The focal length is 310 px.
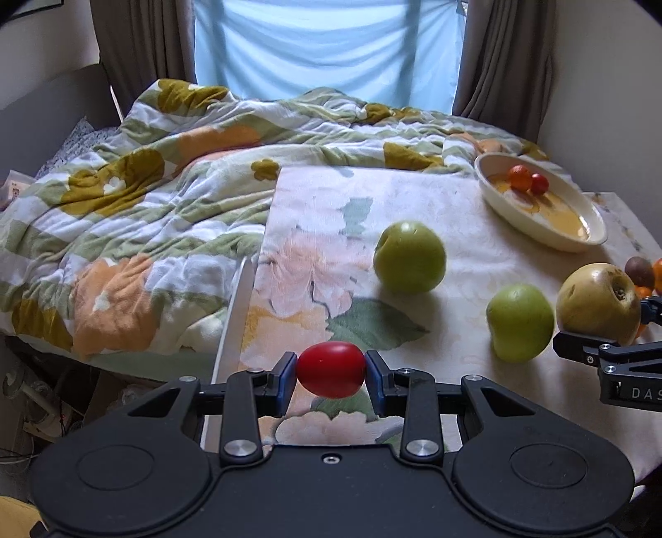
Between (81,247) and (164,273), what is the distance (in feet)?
0.864

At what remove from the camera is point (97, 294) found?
0.452 metres

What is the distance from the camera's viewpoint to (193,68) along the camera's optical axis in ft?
3.347

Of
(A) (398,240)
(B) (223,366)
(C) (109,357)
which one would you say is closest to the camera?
(B) (223,366)

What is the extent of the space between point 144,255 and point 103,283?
10.2 cm

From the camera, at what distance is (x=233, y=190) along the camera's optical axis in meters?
0.624

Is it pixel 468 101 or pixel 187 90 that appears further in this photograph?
pixel 468 101

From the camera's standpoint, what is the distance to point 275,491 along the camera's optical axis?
0.161 ft

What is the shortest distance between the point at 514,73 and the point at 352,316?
5.099 feet

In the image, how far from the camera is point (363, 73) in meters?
1.215

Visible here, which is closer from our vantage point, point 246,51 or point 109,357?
point 109,357

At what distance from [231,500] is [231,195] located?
0.655 metres

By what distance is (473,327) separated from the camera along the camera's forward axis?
209 millimetres

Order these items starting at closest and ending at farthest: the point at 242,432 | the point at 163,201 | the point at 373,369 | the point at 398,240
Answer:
the point at 242,432
the point at 373,369
the point at 398,240
the point at 163,201

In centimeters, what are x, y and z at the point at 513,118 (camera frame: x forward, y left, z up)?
(117.5, -91.1, 85.4)

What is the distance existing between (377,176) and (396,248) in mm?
183

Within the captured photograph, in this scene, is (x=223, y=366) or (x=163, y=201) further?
(x=163, y=201)

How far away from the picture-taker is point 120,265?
19.97 inches

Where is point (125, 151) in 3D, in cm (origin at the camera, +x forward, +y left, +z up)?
(69.4, 60.6, 40.6)

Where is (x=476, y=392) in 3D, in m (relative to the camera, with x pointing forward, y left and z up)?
(0.085, -0.045, -0.032)

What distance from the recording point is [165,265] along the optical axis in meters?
0.490

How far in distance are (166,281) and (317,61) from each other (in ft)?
4.215

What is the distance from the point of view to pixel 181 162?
71.0 centimetres
